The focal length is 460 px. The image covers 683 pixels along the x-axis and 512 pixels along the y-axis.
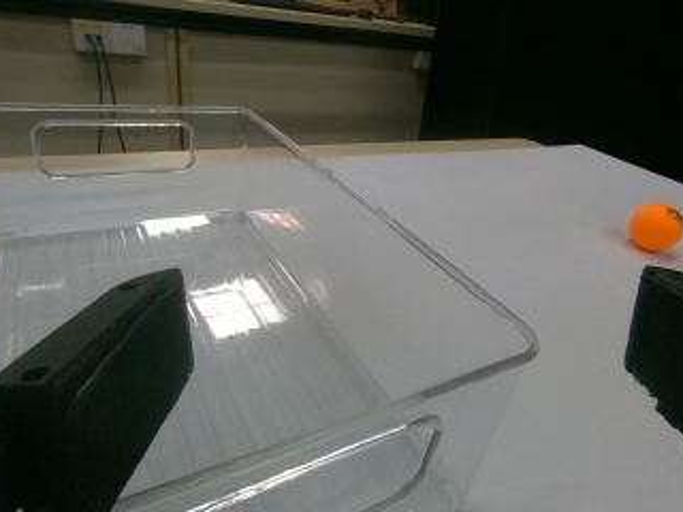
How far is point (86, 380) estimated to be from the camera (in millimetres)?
58

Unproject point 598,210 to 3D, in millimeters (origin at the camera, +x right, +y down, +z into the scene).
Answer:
(259, -46, 453)

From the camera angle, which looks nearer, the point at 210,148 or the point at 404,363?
the point at 404,363

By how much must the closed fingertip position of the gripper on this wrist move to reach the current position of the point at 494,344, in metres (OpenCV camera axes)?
(0.032, 0.019, 0.025)

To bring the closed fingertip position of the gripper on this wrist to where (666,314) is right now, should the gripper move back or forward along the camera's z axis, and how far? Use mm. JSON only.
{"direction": "back", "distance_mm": 41}

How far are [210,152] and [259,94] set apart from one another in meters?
1.333

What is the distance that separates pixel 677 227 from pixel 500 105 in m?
1.184

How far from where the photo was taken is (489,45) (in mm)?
1392

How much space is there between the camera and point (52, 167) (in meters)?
0.277

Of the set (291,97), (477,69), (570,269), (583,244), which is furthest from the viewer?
(291,97)

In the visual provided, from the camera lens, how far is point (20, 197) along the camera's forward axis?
0.276 metres

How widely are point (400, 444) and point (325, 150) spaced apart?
496 millimetres

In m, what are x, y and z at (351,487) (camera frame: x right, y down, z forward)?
(0.003, 0.058, 0.116)

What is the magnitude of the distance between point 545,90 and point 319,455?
1387mm

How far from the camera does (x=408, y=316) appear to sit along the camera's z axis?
0.177m

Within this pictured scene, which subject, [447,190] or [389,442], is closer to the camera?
[389,442]

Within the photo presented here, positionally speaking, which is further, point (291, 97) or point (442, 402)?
point (291, 97)

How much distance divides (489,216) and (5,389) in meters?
0.394

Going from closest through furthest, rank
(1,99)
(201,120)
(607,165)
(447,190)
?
1. (201,120)
2. (447,190)
3. (607,165)
4. (1,99)

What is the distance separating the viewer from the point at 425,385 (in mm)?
174

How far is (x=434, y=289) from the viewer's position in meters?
0.160

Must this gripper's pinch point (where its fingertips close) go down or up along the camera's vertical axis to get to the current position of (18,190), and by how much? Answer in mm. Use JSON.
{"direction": "up", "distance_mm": 45}

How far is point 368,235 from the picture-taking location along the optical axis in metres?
0.194

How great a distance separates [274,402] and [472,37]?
145.1cm

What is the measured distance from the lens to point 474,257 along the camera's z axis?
0.336 m

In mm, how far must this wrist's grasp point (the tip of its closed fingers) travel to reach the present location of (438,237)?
252

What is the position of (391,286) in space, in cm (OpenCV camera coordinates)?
(2.0, 1.2, 18.5)
